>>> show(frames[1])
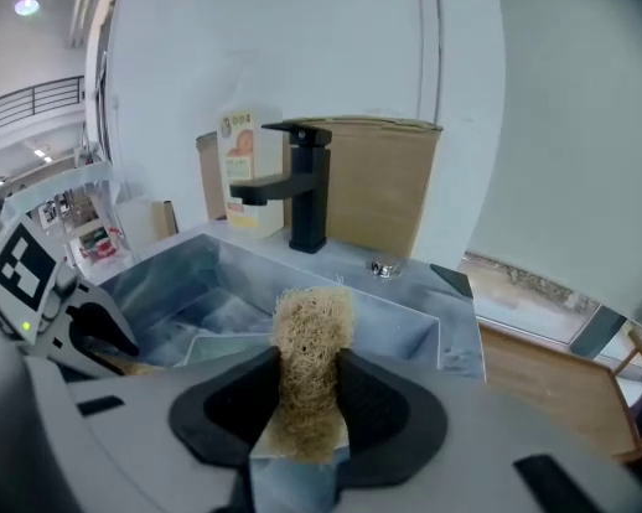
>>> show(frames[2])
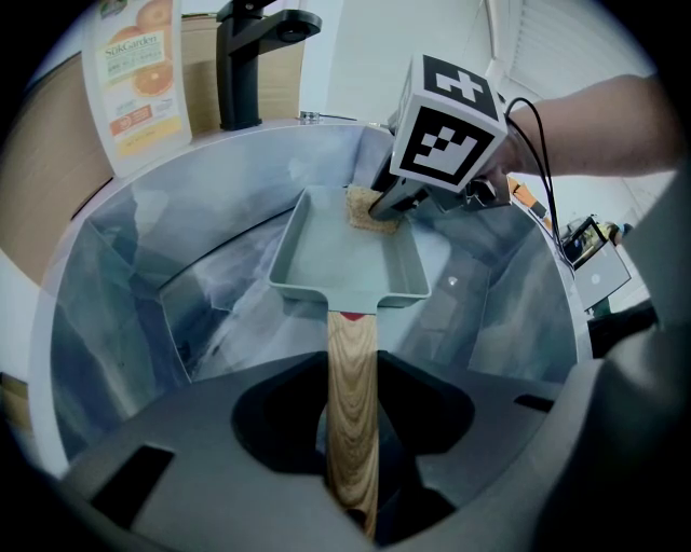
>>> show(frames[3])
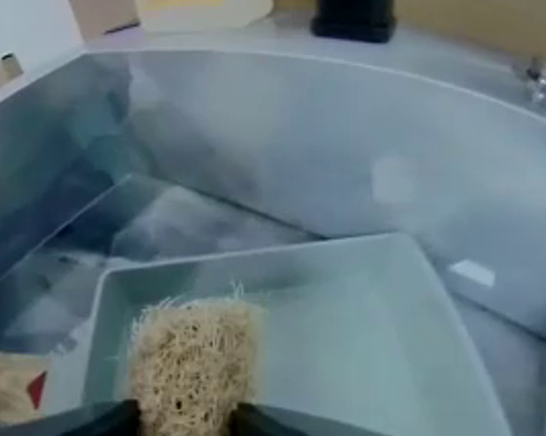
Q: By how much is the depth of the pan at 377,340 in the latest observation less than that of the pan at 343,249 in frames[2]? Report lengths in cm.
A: 4.0 cm
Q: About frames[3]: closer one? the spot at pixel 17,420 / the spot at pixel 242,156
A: the spot at pixel 17,420
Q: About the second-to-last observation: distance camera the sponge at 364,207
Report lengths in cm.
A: about 23.2 cm
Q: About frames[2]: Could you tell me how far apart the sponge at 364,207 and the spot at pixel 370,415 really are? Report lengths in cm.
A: about 23.9 cm
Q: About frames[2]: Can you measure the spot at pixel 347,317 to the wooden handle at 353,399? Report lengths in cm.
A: about 5.6 cm
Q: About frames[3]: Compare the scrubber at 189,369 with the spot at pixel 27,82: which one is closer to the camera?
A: the scrubber at 189,369
